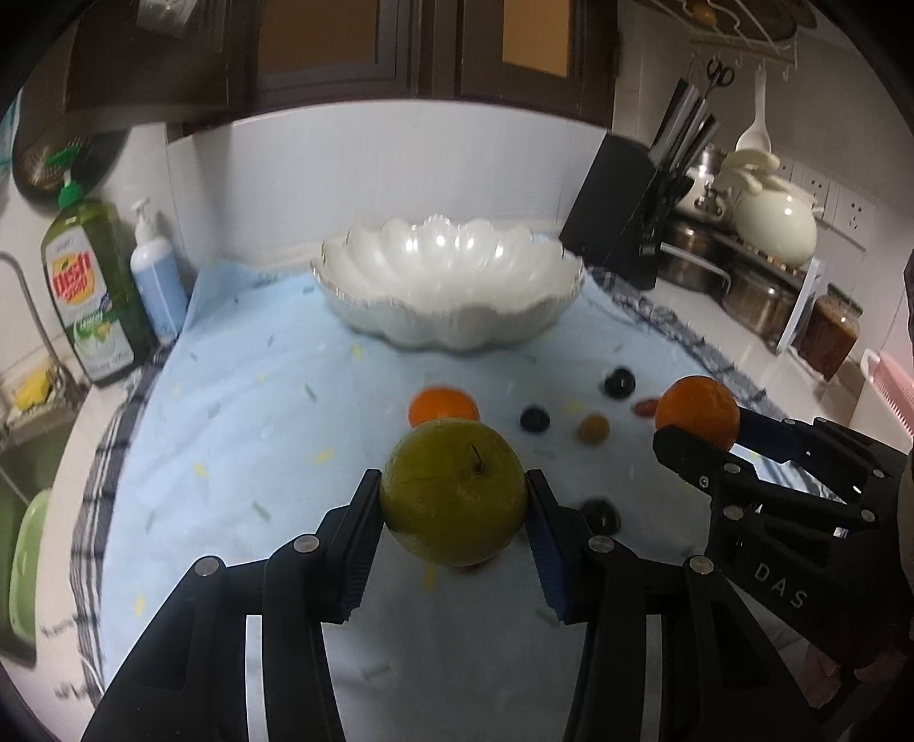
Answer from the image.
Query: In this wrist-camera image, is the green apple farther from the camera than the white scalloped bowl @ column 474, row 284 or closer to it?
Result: closer
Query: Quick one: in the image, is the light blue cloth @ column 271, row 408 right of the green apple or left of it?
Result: left
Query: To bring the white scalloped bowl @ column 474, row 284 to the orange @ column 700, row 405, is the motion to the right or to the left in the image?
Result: right
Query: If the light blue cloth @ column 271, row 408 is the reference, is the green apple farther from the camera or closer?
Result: closer
